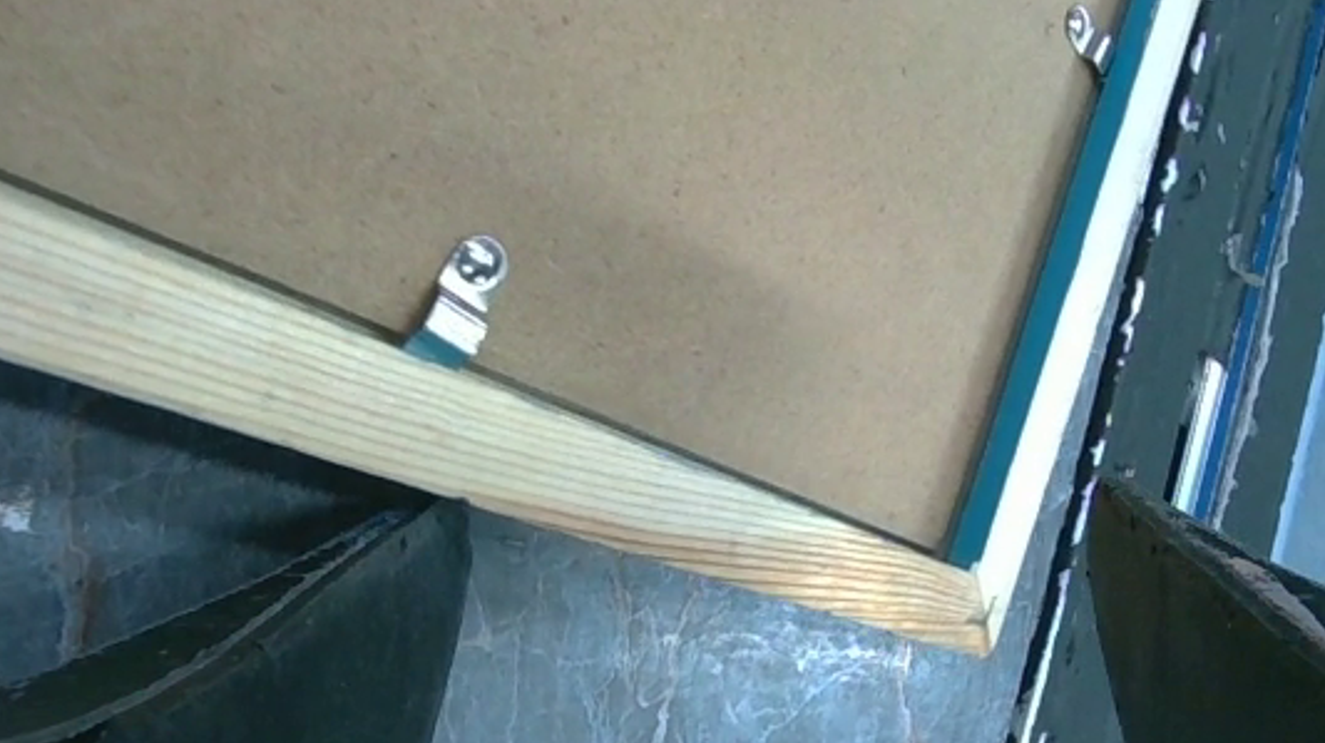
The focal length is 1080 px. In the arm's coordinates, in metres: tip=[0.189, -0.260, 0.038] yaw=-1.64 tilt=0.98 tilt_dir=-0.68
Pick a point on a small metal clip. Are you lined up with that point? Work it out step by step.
Small metal clip: at (448, 334)
Spot straight below the gripper: (703, 490)
Error right in the image ≈ -0.038 m
Error up in the image ≈ 0.025 m
Image right, in the arm's axes = (cos(yaw), sin(yaw)) = (cos(-1.64), sin(-1.64)) = (-0.069, -0.998)
Image up, in the arm's axes = (-sin(yaw), cos(yaw)) = (0.998, -0.069)
Move = error right × image right + error up × image up = -0.038 × (-0.069, -0.998) + 0.025 × (0.998, -0.069) = (0.028, 0.036) m
Target = tip + move = (0.189, -0.260) + (0.028, 0.036) = (0.217, -0.224) m
Distance to move = √(0.028² + 0.036²) = 0.046 m
Lined up (within 0.02 m)? 0.046 ≥ 0.02, so no
